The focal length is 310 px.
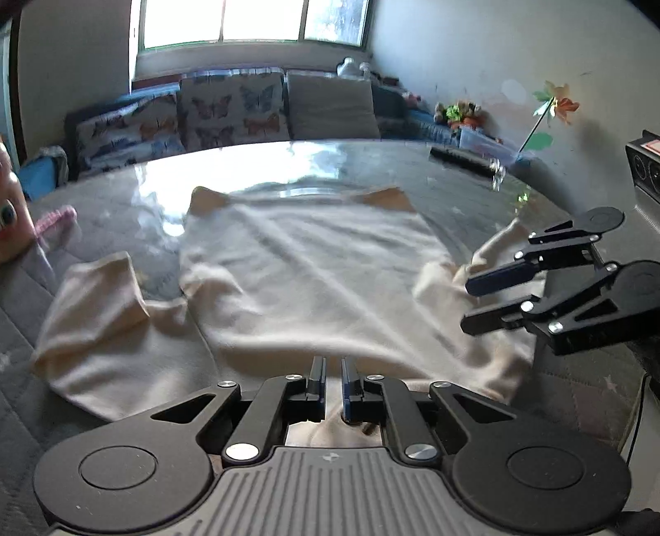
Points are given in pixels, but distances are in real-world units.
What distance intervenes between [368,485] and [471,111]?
7.164ft

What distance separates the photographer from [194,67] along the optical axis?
173.8cm

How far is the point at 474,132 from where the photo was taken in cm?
150.5

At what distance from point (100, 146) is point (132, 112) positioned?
0.246 meters

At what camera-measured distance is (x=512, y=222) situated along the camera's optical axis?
17.12 inches

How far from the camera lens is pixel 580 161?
1.114 m

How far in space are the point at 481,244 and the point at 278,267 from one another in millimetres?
257

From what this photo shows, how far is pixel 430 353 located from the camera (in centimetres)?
21.8

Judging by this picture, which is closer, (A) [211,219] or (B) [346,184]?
(A) [211,219]

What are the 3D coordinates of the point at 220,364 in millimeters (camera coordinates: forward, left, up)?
(191, 75, -50)

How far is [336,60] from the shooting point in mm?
2242

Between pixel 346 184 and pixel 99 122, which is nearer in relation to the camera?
pixel 346 184

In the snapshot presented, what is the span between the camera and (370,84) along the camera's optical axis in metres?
1.764

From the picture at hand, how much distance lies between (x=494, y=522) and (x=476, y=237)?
38.7cm

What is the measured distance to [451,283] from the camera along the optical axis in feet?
0.916

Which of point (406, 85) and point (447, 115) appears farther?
point (406, 85)

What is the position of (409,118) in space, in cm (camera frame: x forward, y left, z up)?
(197.2, -56.5, 126.4)

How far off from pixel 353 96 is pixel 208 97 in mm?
926

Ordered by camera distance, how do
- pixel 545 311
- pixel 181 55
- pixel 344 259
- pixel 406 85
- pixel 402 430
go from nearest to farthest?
1. pixel 402 430
2. pixel 545 311
3. pixel 344 259
4. pixel 181 55
5. pixel 406 85

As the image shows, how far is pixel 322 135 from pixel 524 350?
1.833 metres

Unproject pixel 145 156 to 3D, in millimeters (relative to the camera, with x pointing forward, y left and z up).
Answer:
(1201, 924, 656)

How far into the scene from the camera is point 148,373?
0.170 metres

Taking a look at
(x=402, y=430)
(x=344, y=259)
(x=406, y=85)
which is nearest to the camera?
(x=402, y=430)
